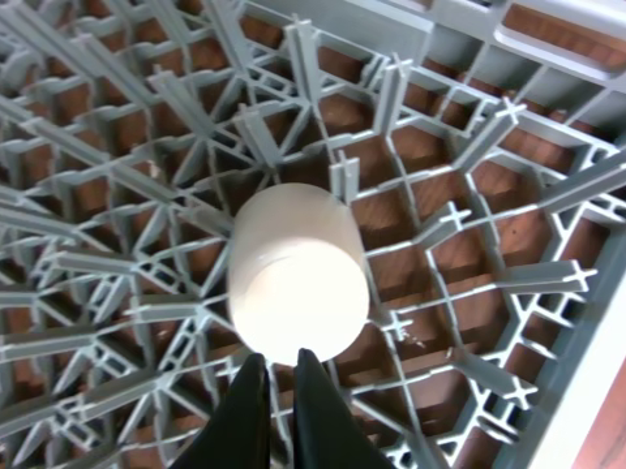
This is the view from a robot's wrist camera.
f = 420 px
**Question:** From where this photo was taken, how far away is the spot at pixel x=166, y=336?
**Answer:** 27 cm

**Question:** How far away does the spot at pixel x=313, y=227 sit from the point where this was shot?
**Answer:** 18 cm

**Question:** What is the depth value of the spot at pixel x=232, y=347?
**Answer:** 27 cm

**Question:** Can you tell me which is farther away, the spot at pixel x=397, y=194 or the spot at pixel x=347, y=253?
**Answer:** the spot at pixel x=397, y=194

